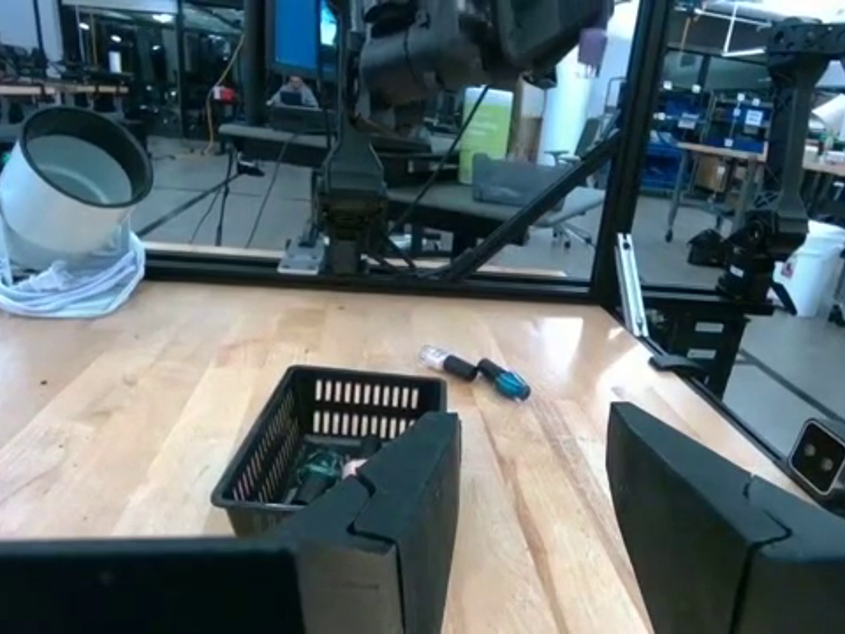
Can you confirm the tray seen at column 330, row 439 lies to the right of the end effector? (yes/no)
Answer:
no
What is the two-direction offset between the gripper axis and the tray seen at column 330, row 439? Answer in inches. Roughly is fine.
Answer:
Move the gripper 5 inches left and 7 inches down.
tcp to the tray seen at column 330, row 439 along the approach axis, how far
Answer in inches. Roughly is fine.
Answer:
The tray seen at column 330, row 439 is 11 inches ahead.
